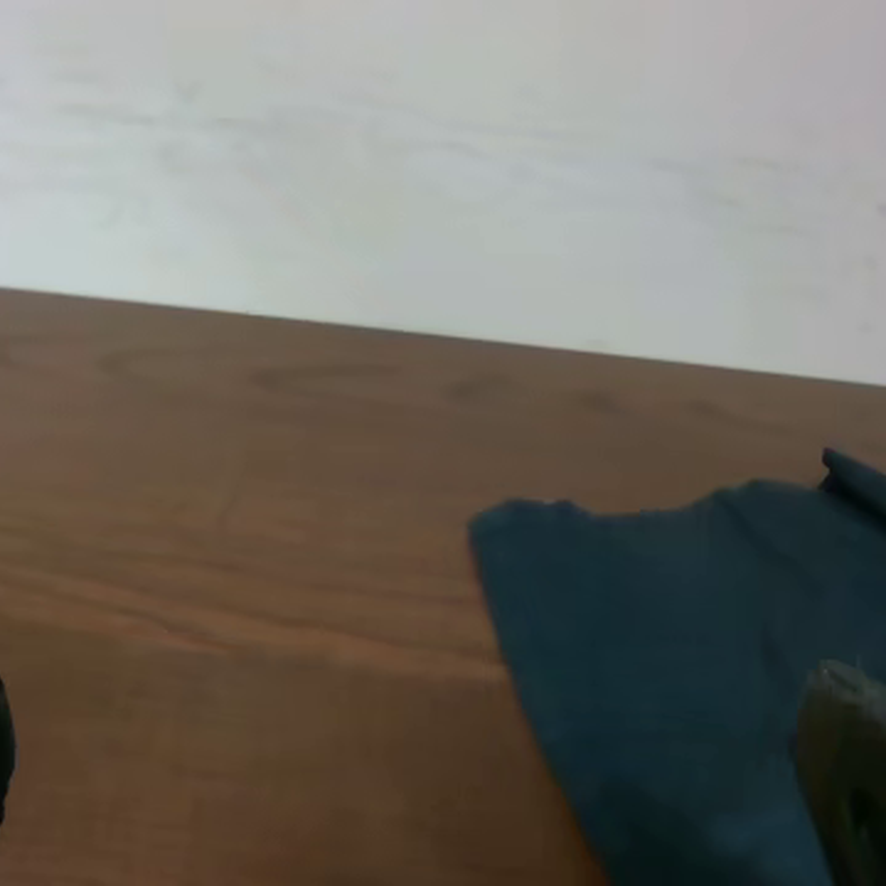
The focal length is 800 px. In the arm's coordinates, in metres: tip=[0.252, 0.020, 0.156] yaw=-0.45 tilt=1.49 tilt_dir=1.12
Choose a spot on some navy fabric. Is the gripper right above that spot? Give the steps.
Navy fabric: at (675, 614)
Spot straight below the gripper: below the image
Offset right in the image ≈ 0.127 m
Offset up in the image ≈ 0.201 m
Image right, in the arm's axes = (cos(yaw), sin(yaw)) = (cos(-0.45), sin(-0.45)) = (0.900, -0.435)
Image up, in the arm's axes = (-sin(yaw), cos(yaw)) = (0.435, 0.900)
Move = offset right × image right + offset up × image up = 0.127 × (0.900, -0.435) + 0.201 × (0.435, 0.900) = (0.202, 0.126) m
New position = tip + move = (0.252, 0.020) + (0.202, 0.126) = (0.454, 0.146) m
Length of the move = √(0.202² + 0.126²) = 0.238 m
Lined up (within 0.02 m)? 0.238 ≥ 0.02, so no
